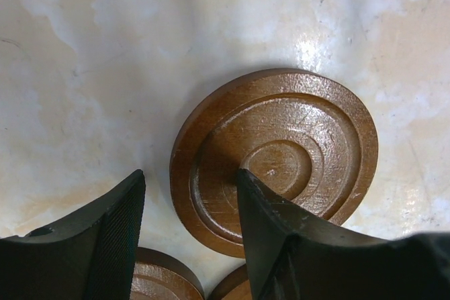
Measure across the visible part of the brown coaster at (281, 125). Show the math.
Actual size ≈ 10.8 cm
Opposite edges: (171, 190), (372, 122)
Size in the image = √((372 - 171)² + (190 - 122)²) = 212 px
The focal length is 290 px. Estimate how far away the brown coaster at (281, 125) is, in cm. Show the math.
Depth = focal length · actual size / size in the image = 290 · 10.8 / 212 = 14.8 cm
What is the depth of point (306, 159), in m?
0.150
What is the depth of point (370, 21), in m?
0.134
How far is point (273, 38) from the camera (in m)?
0.132
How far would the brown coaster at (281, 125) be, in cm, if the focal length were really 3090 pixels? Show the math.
Depth = focal length · actual size / size in the image = 3090 · 10.8 / 212 = 157.4 cm
